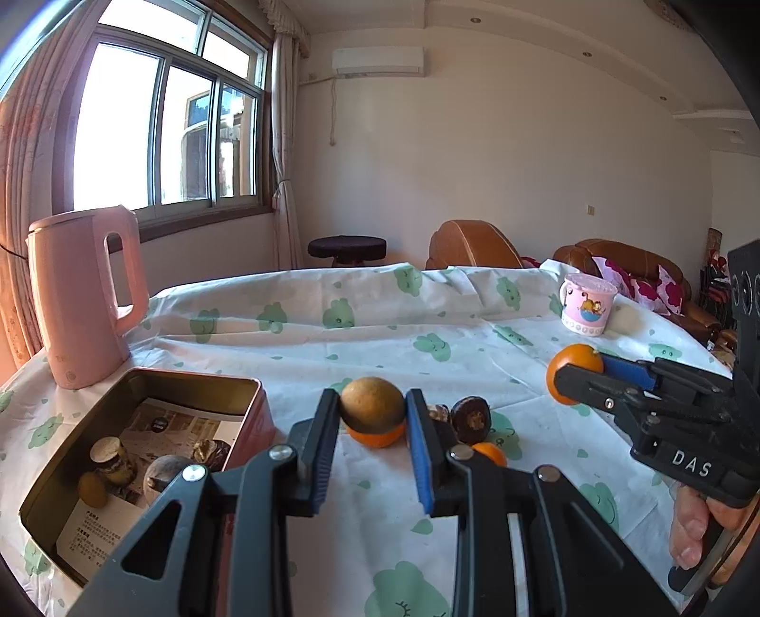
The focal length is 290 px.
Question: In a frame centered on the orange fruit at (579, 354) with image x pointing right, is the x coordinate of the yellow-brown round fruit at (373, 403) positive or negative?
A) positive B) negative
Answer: B

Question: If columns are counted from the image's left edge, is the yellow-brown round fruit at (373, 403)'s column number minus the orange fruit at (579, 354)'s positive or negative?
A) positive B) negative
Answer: B

